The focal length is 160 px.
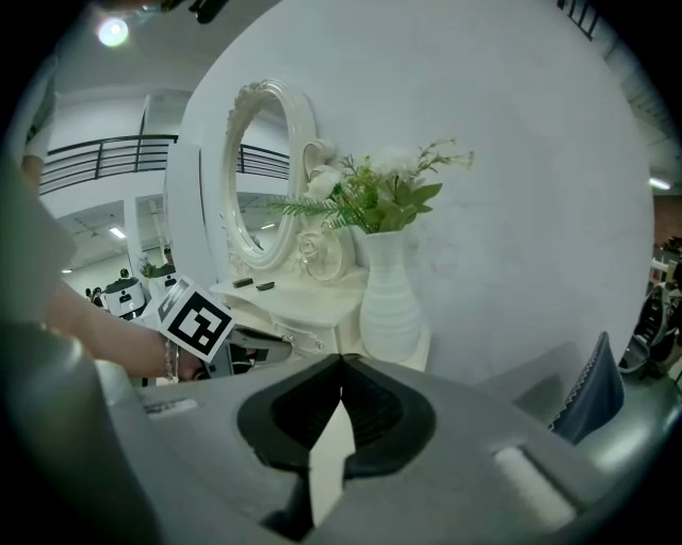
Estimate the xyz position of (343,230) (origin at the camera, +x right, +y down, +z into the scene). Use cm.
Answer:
(0.4, -8.7, 32.5)

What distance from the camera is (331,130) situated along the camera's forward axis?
11.75 inches

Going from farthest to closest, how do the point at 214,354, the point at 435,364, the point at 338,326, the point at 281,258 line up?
the point at 281,258, the point at 435,364, the point at 338,326, the point at 214,354

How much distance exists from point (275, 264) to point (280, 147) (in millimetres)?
372

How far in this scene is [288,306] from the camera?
29.7cm

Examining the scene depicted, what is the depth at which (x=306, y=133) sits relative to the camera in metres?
0.300

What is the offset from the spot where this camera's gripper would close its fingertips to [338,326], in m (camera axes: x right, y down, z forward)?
(0.002, 0.029, 0.129)

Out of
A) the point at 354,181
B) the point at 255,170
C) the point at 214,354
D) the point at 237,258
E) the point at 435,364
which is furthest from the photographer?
the point at 237,258

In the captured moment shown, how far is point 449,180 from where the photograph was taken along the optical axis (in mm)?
218

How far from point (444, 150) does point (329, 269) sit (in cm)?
30.1

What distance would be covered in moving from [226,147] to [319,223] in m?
0.635

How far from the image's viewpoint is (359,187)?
7.96 inches

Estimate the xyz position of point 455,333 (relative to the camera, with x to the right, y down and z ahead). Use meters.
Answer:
(0.226, 0.122, 0.270)

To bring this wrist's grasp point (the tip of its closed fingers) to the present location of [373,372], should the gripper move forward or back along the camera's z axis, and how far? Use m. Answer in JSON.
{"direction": "back", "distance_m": 0.028}

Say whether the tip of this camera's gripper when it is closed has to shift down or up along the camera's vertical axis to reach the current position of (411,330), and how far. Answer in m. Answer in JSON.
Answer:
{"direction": "down", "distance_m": 0.031}

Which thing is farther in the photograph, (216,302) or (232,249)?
(232,249)

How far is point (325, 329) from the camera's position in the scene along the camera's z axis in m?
0.234

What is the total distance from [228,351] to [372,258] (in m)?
0.220

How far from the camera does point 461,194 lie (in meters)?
0.213

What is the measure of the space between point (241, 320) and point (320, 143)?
1.834 ft

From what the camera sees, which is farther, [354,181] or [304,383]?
[354,181]

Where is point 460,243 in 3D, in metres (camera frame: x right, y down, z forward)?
(0.202, -0.050, 0.235)

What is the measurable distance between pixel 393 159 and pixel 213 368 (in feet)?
1.074

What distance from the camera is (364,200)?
0.199 metres

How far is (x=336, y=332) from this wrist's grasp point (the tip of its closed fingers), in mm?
134

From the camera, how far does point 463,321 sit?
10.16 inches

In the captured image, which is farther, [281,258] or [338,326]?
[281,258]
